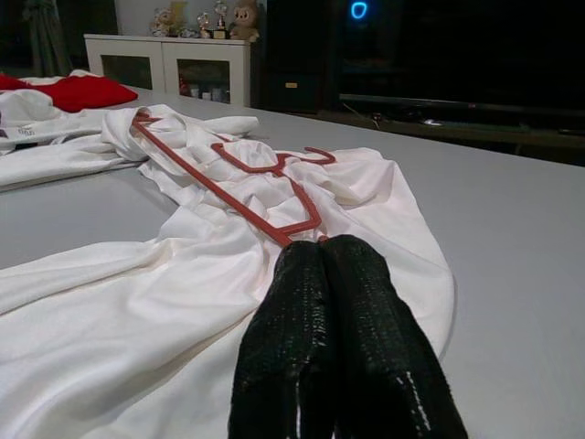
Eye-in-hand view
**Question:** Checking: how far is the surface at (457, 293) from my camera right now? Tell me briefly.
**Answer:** Looks like 23.2 cm.

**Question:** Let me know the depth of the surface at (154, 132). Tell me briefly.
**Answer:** Its depth is about 43.1 cm.

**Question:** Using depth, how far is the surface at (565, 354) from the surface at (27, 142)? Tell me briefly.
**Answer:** Estimated: 60.6 cm.

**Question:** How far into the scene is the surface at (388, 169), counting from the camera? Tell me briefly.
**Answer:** Somewhere near 38.9 cm.

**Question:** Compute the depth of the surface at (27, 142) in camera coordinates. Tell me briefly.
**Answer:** About 49.9 cm.

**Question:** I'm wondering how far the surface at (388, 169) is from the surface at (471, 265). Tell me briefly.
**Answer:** I get 15.1 cm.

